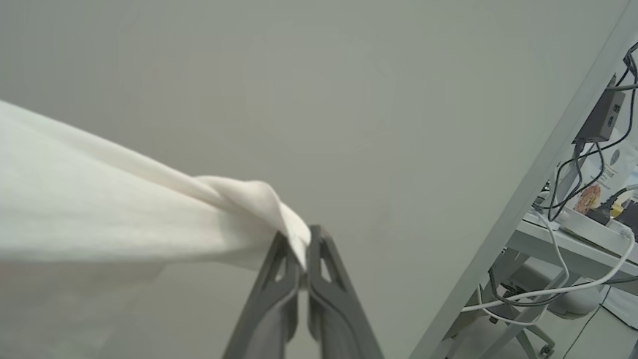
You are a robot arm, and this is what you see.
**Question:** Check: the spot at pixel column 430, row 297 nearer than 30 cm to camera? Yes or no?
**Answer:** no

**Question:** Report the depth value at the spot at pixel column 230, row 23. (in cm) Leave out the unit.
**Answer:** 37.1

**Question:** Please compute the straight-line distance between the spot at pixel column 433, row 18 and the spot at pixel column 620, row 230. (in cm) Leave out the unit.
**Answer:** 52.5

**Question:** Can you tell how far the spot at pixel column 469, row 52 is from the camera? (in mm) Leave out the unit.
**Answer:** 416

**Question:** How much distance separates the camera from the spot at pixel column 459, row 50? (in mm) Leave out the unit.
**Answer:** 416

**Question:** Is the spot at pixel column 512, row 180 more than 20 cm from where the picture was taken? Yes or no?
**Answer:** yes

